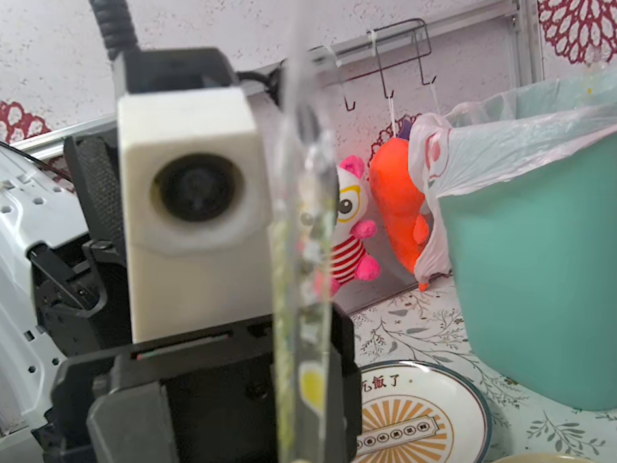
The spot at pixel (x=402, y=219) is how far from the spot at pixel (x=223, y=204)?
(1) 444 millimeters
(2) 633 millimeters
(2)
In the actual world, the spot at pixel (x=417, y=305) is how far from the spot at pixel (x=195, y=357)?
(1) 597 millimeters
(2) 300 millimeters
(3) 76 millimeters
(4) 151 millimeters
(1)
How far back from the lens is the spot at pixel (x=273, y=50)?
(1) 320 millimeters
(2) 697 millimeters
(2)
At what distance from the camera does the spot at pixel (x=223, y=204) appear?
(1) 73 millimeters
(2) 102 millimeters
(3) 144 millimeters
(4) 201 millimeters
(2)
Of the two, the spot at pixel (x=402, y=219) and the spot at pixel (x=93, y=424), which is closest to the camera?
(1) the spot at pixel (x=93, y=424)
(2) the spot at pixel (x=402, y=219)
(1)
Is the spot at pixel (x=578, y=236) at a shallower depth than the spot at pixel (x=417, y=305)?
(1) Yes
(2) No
(1)
